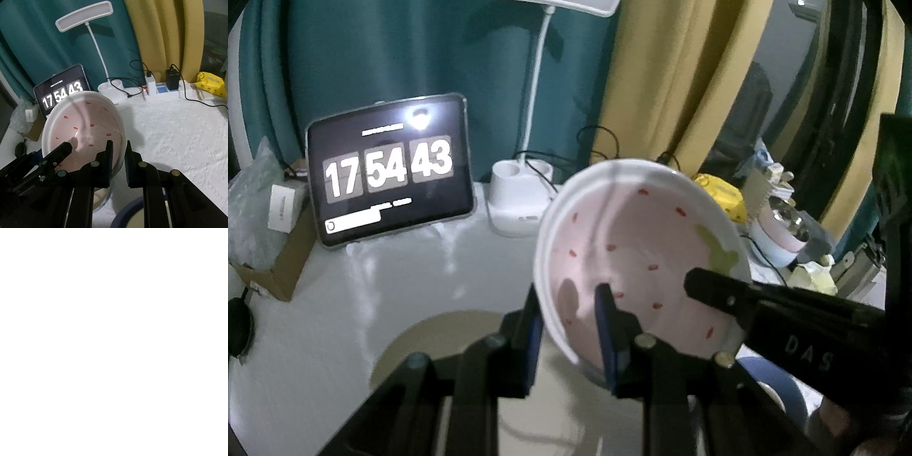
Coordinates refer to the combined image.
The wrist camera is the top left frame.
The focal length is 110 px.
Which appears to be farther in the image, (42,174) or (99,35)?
(99,35)

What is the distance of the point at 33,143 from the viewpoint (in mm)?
381

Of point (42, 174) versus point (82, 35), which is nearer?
point (42, 174)

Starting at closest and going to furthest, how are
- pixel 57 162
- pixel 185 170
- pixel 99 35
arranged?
1. pixel 57 162
2. pixel 185 170
3. pixel 99 35

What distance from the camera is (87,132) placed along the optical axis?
164 mm

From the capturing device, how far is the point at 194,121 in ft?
0.837

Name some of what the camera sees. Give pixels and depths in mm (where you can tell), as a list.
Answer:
- table (180, 140): 239 mm
- blue-rimmed plate (128, 210)
- white lamp (83, 15)
- power strip (163, 91): 342 mm

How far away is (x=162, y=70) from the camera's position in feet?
1.100

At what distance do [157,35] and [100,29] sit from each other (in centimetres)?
18.5

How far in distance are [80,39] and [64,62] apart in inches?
6.11

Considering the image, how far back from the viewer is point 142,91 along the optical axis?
38.5 cm

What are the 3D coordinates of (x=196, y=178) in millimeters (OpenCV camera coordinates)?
(189, 148, 159)

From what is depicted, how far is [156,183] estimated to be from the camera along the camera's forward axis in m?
0.054

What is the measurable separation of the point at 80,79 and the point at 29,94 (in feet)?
1.129

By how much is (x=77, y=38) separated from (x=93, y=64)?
11.5 cm

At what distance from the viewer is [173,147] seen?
9.21 inches

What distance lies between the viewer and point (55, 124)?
0.463ft

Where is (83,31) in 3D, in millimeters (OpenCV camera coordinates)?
(-95, -251, 251)
